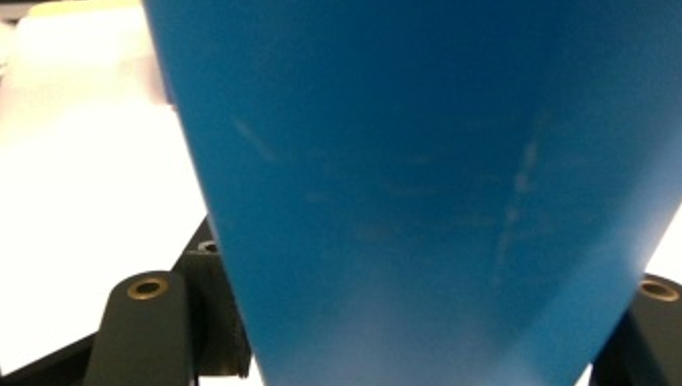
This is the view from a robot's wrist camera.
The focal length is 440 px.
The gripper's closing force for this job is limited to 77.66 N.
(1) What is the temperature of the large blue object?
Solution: Can't tell from the photo
(2) Need depth of the spot located at x=440, y=176 from the camera. (in cm) A rough figure will do. Spell it out.
Solution: four centimetres
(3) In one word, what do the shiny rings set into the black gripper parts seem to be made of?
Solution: Metal
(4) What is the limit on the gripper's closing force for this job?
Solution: The gripper's closing force is limited to 77.66 N.
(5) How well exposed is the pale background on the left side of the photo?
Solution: It is overexposed, with much of it washed out to plain white.
